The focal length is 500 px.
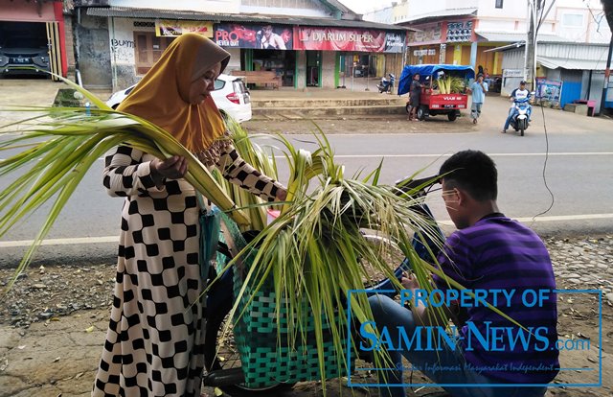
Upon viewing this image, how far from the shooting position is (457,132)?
1334cm

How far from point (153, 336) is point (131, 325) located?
12 cm

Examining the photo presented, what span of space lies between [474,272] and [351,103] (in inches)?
655

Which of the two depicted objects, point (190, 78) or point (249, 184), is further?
point (249, 184)

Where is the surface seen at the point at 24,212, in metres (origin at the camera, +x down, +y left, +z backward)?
(0.04, 0.85, -1.51)

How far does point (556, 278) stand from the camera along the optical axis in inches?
151

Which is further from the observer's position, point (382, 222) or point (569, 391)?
point (569, 391)

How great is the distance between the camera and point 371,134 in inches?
476

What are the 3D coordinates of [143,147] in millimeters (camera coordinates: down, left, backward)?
(-181, 576, -1762)

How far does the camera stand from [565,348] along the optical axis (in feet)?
8.79

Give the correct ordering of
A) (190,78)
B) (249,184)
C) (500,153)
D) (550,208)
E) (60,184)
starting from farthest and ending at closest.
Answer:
1. (500,153)
2. (550,208)
3. (249,184)
4. (190,78)
5. (60,184)

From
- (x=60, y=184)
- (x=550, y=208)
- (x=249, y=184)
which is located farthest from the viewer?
(x=550, y=208)

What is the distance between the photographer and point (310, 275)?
1.65 m

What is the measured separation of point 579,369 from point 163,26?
63.6 ft

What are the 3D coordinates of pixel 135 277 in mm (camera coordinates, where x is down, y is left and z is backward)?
(311, 673, -1965)

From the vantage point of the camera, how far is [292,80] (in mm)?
23234

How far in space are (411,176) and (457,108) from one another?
14578 mm

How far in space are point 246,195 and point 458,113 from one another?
1509 centimetres

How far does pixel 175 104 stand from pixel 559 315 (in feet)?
9.13

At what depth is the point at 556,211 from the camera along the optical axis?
18.5ft

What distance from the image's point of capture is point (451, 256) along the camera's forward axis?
1795 mm

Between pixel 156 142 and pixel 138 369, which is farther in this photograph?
pixel 138 369

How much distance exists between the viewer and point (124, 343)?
2021 millimetres
